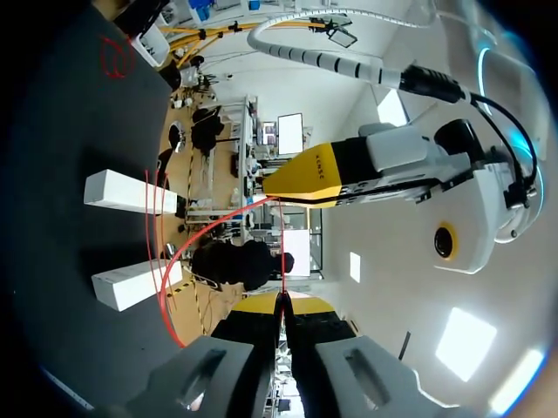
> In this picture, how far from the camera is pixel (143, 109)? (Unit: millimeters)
390mm
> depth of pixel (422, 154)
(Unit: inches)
2.7in
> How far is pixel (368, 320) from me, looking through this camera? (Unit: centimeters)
268.0cm
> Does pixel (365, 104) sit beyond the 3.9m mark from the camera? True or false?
false
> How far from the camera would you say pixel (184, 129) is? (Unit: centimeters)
183.4cm
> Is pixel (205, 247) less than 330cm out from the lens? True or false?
true
